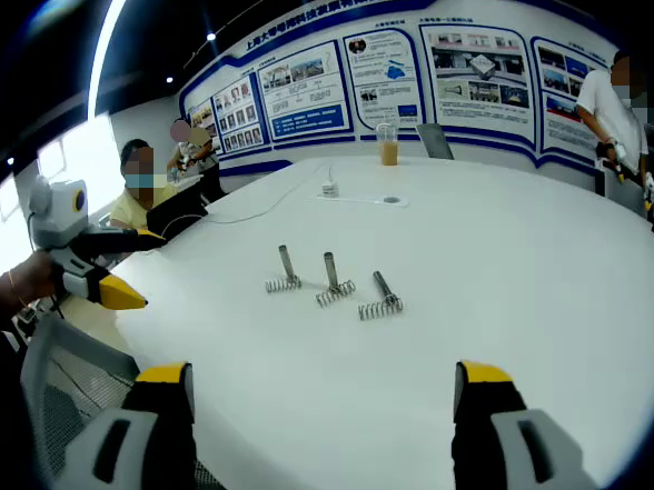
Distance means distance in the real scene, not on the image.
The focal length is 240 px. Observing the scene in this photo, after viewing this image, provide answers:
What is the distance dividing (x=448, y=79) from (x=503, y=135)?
0.667 meters

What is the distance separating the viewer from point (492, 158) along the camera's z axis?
1.608m

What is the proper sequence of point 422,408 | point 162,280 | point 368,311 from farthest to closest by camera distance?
1. point 162,280
2. point 368,311
3. point 422,408

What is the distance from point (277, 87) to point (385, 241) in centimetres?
282.7

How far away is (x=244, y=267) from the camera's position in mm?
399

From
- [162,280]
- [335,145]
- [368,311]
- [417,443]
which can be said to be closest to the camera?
[417,443]

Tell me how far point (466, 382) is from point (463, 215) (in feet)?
1.565

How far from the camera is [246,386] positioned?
19.9cm

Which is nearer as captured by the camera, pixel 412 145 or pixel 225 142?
pixel 412 145

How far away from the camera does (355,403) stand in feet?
0.563

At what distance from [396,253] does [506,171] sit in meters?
0.789

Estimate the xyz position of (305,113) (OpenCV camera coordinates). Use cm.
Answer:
(-24.7, -152.1, 239.7)

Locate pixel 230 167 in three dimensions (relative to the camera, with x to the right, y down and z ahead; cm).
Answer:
(-165.2, -135.9, 364.6)

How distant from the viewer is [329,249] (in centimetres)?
40.5

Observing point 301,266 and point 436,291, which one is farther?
point 301,266

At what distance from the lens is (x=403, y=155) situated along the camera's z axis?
211.5 cm

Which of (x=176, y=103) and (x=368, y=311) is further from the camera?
(x=176, y=103)

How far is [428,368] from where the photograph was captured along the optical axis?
187 millimetres

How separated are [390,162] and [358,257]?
2.100ft

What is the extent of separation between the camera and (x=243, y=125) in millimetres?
2964

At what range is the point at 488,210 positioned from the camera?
0.442m

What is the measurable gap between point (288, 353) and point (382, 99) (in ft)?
7.562

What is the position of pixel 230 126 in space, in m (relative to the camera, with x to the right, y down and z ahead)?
(-1.488, -1.873, 3.094)
